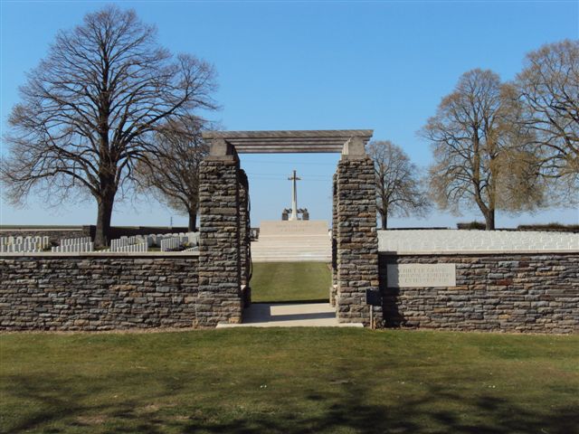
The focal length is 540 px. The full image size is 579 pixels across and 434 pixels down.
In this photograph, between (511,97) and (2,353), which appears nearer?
(2,353)

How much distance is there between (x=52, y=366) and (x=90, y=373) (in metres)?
0.92

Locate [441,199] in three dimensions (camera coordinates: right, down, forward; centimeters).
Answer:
(1107, -129, 3941)

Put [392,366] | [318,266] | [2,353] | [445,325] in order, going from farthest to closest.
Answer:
[318,266]
[445,325]
[2,353]
[392,366]

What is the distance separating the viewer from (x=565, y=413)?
5.13 m

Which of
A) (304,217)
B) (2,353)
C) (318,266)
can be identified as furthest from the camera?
(304,217)

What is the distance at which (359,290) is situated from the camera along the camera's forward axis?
1043cm

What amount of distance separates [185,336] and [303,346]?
2273 millimetres

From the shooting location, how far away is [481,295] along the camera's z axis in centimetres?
1055

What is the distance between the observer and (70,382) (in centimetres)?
669

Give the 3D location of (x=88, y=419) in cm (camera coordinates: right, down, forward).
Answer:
(-188, 189, 505)

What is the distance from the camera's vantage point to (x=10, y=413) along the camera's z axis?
17.4 feet

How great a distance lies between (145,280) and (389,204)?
44.6 metres

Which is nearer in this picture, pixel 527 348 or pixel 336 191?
pixel 527 348

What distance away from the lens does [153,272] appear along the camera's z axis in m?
10.6

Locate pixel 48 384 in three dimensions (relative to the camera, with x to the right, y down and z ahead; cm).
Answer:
(-293, 204, 655)

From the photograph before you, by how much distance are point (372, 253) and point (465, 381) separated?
417 cm

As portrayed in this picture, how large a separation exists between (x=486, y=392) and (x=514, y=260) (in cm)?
525

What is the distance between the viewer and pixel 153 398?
5.77 meters

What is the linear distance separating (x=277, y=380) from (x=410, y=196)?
47945 millimetres

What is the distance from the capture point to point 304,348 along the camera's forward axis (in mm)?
8688

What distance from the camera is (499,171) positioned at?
31.8 meters

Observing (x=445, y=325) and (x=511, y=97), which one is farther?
(x=511, y=97)
